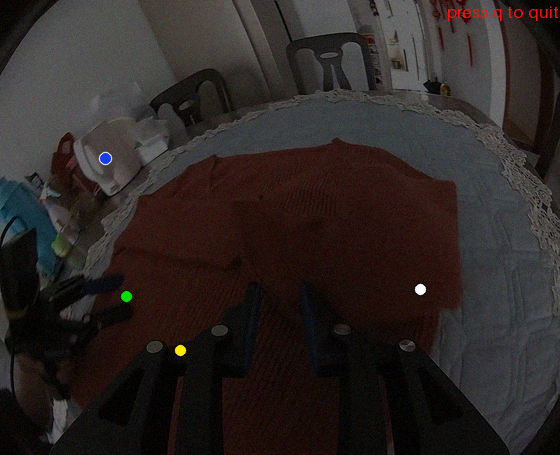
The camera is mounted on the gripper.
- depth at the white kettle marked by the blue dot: 16.2 inches
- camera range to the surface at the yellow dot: 2.6 inches
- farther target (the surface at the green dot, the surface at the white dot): the surface at the green dot
